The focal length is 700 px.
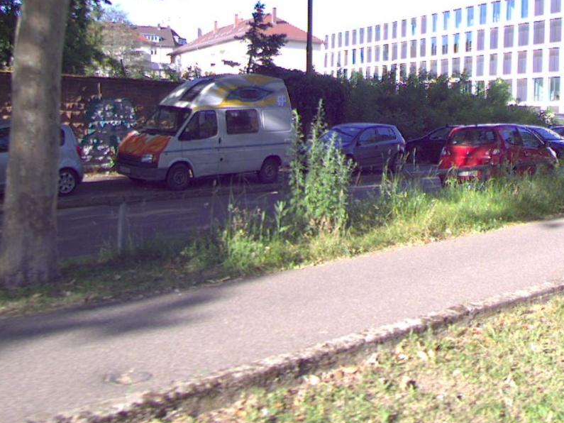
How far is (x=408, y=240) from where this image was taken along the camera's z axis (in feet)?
25.1

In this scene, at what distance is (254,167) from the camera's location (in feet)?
57.9

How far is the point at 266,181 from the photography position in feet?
27.2

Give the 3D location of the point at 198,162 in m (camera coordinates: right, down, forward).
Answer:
(-1.93, -1.11, 16.40)

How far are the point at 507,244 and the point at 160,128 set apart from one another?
33.9ft

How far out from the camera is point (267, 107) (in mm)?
17676

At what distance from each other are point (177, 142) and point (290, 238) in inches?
372

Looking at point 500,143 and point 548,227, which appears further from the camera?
point 500,143

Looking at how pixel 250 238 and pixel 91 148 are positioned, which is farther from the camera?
pixel 91 148

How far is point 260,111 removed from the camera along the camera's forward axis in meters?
17.5

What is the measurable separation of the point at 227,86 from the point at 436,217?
9590 millimetres

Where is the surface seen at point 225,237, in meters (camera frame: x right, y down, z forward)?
(-0.51, 0.22, 6.55)

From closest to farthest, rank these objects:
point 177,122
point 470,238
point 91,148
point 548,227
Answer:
1. point 470,238
2. point 548,227
3. point 177,122
4. point 91,148

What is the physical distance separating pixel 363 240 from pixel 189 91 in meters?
10.2

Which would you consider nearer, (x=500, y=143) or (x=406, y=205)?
(x=406, y=205)

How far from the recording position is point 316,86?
2436 centimetres

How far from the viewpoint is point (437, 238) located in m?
7.90

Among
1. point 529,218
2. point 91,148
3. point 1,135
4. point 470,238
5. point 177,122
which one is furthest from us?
point 91,148

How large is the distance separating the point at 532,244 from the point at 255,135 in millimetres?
10811

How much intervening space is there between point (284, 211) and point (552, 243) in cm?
284

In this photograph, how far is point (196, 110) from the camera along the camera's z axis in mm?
17357

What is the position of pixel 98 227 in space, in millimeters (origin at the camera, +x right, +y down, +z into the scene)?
(-2597, 206, 10172)

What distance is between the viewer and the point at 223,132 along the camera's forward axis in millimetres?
16728
